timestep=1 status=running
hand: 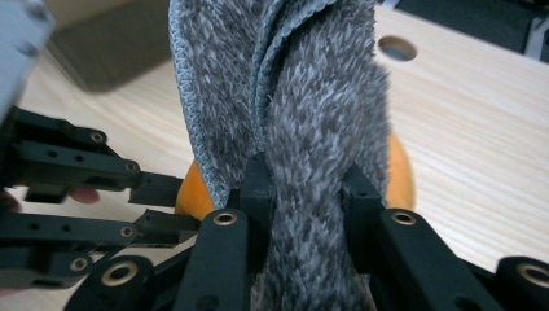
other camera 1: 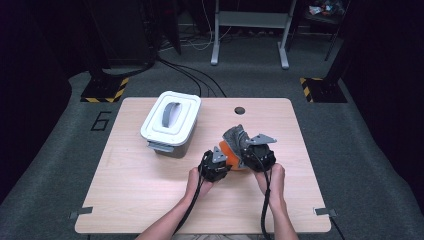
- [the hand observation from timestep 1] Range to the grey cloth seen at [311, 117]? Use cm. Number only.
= 7.9
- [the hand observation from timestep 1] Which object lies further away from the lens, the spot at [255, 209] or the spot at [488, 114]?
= spot at [488, 114]
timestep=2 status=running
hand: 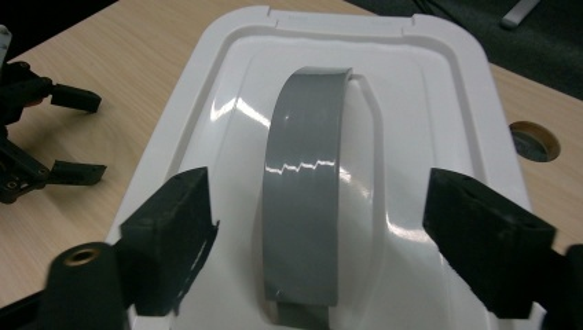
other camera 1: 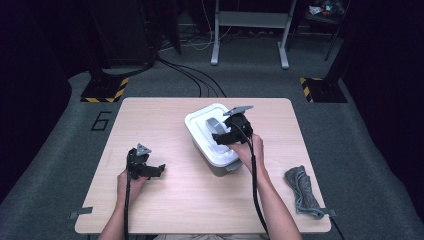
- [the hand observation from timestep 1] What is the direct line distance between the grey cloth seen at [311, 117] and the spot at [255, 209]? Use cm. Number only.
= 2.9
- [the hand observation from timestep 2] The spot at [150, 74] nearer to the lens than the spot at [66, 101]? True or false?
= false
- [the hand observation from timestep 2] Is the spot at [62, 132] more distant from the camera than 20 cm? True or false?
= true
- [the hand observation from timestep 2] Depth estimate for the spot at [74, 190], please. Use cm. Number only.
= 28.4
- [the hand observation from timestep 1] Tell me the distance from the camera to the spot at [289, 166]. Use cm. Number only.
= 7.7
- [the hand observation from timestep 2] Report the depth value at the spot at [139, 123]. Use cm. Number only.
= 32.2
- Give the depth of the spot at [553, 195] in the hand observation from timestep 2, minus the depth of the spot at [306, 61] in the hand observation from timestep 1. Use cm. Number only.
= 18.3
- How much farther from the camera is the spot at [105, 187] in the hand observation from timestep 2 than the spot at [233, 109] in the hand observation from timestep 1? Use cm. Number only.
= 18.6
